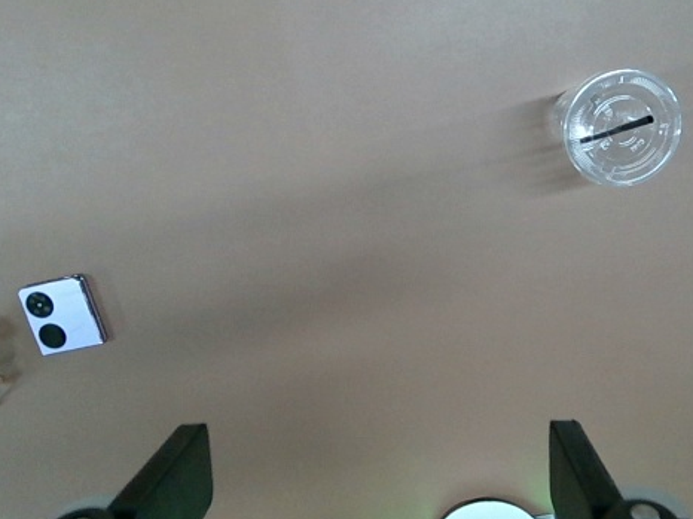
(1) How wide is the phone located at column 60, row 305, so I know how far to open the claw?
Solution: Somewhere near 80 mm.
